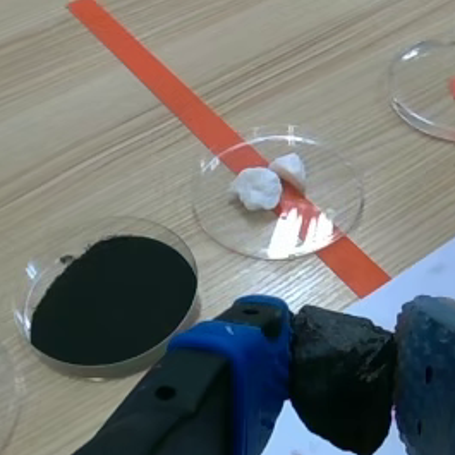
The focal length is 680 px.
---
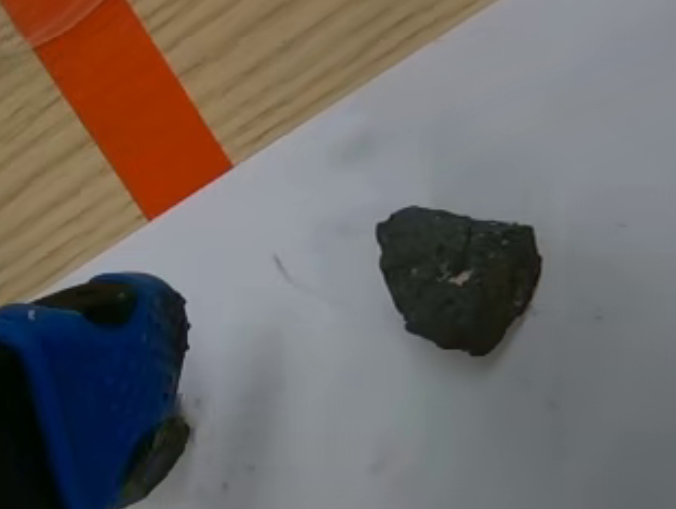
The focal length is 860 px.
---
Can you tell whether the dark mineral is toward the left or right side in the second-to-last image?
right
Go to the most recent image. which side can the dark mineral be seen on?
right
